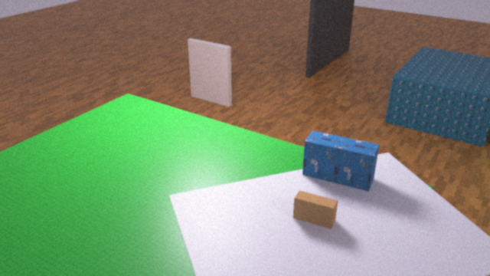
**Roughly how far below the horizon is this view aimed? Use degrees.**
29

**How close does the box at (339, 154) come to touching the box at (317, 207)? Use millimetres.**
129

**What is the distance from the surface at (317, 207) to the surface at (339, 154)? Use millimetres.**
163

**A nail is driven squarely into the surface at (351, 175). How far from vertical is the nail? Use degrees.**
90

